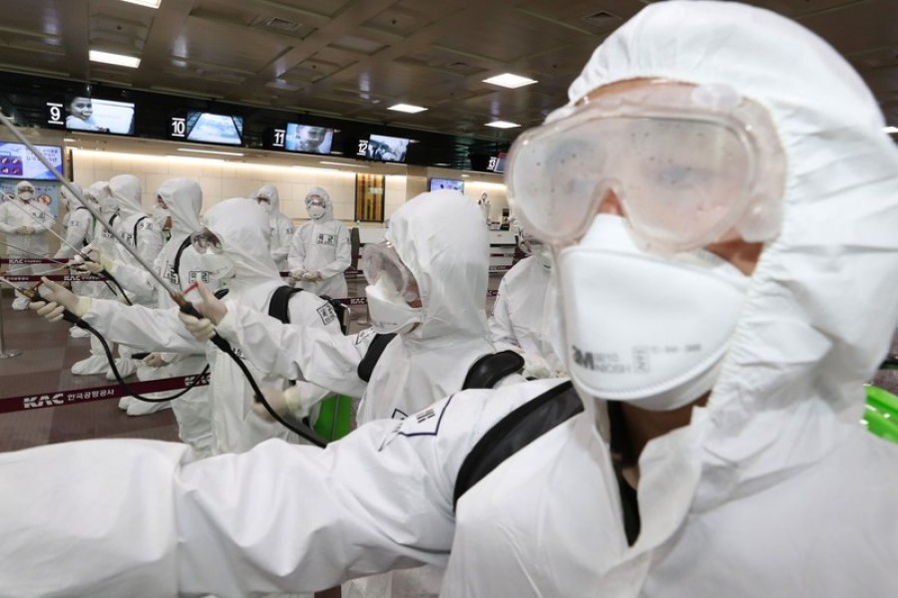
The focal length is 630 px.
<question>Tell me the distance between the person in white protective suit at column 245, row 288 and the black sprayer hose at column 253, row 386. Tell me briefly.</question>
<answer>roughly 0.72m</answer>
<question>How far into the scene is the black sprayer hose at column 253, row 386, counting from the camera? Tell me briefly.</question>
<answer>Maybe 1.84m.</answer>
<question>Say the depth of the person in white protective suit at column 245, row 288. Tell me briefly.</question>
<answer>That's 2.46m.</answer>
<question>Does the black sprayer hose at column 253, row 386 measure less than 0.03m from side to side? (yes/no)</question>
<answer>yes</answer>
